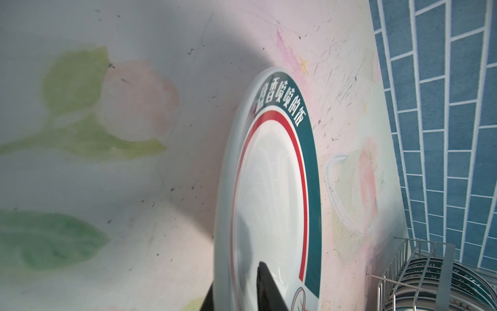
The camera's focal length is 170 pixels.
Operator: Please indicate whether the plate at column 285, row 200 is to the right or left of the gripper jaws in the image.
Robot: right
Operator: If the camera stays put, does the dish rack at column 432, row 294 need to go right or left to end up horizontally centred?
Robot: left
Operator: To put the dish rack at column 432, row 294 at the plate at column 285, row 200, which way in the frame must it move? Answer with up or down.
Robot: up
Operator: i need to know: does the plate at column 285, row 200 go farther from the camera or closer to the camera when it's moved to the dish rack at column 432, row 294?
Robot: farther
